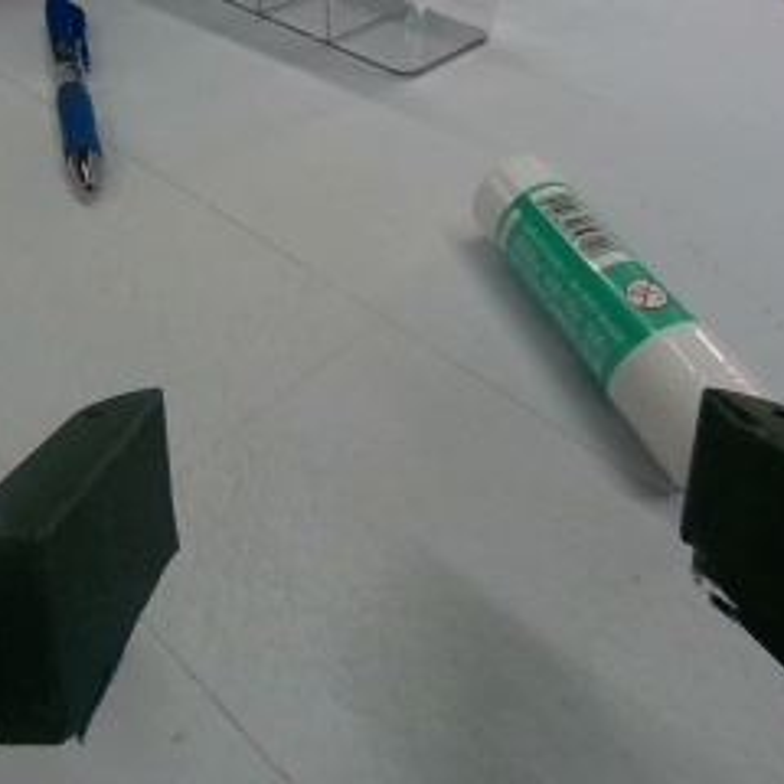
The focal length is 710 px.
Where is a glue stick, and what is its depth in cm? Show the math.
Location: (658, 357)
Edges: (572, 342), (649, 271)
Apparent span = √((649 − 572)² + (342 − 271)²) = 105 px
Real span ≈ 2.3 cm
Distance = focal length × real span / apparent span = 710 × 2.3 / 105 = 15.6 cm
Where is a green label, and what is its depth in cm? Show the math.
Location: (602, 295)
Edges: (543, 305), (624, 245)
Apparent span = √((624 − 543)² + (305 − 245)²) = 101 px
Real span ≈ 2.3 cm
Distance = focal length × real span / apparent span = 710 × 2.3 / 101 = 16.2 cm
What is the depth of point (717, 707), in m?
0.12
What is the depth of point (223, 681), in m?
0.13
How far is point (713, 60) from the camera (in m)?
0.29
